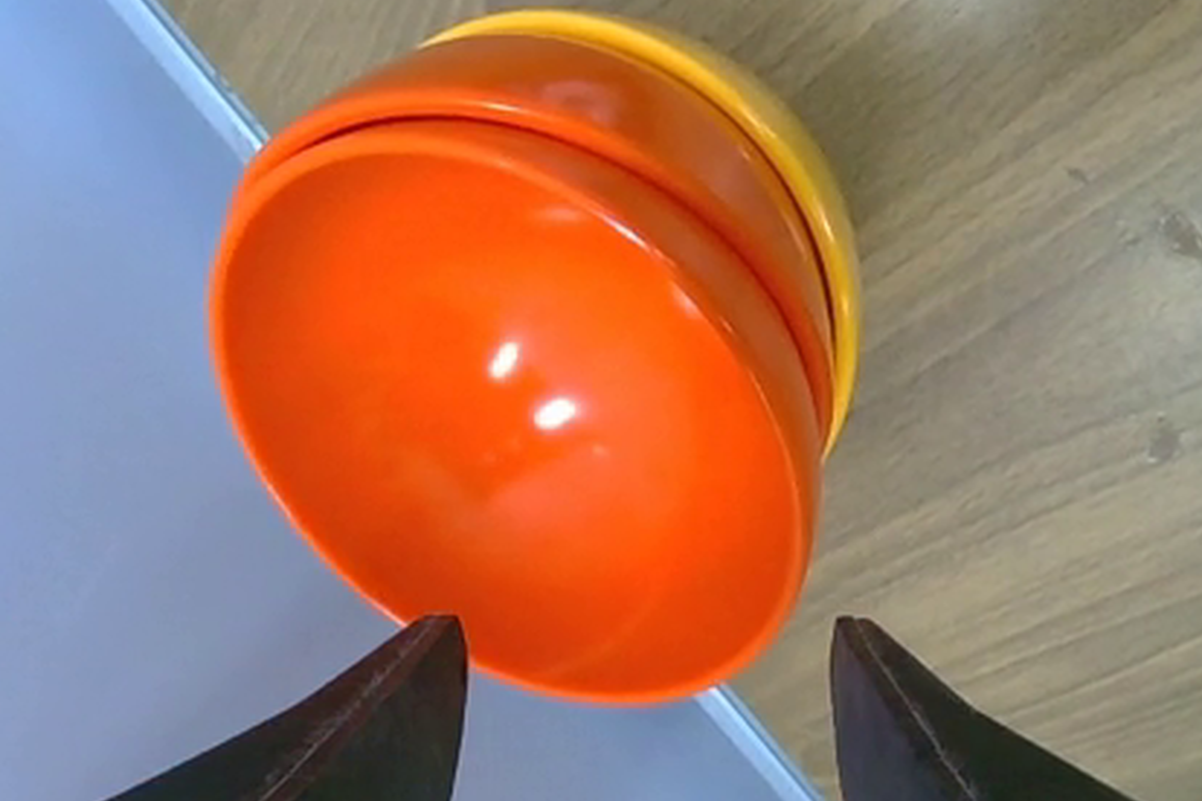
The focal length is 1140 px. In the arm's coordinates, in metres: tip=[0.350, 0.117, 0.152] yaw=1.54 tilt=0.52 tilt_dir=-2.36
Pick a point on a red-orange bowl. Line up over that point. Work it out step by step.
Red-orange bowl: pixel (515, 407)
Where the gripper would land: (759, 480)
Gap right in the picture ~ -0.054 m
Gap up in the picture ~ -0.003 m
Picture right, in the arm's axes = (cos(yaw), sin(yaw)) = (cos(1.54), sin(1.54)) = (0.031, 1.000)
Picture up, in the arm's axes = (-sin(yaw), cos(yaw)) = (-1.000, 0.031)
Move = gap right * picture right + gap up * picture up = -0.054 * (0.031, 1.000) + (-0.003) * (-1.000, 0.031) = (0.001, -0.054) m
New position = tip + move = (0.350, 0.117) + (0.001, -0.054) = (0.351, 0.063) m
Length of the move = sqrt(0.001**2 + (-0.054)**2) = 0.054 m
Lined up before moving (within 0.02 m)? 0.054 >= 0.02, so no
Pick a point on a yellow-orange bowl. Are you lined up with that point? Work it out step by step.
Yellow-orange bowl: pixel (799, 192)
Where the gripper would land: (759, 480)
Gap right in the picture ~ -0.004 m
Gap up in the picture ~ 0.040 m
Picture right, in the arm's axes = (cos(yaw), sin(yaw)) = (cos(1.54), sin(1.54)) = (0.031, 1.000)
Picture up, in the arm's axes = (-sin(yaw), cos(yaw)) = (-1.000, 0.031)
Move = gap right * picture right + gap up * picture up = -0.004 * (0.031, 1.000) + 0.040 * (-1.000, 0.031) = (-0.040, -0.003) m
New position = tip + move = (0.350, 0.117) + (-0.040, -0.003) = (0.310, 0.114) m
Length of the move = sqrt((-0.040)**2 + (-0.003)**2) = 0.040 m
Lined up (within 0.02 m)? 0.040 >= 0.02, so no
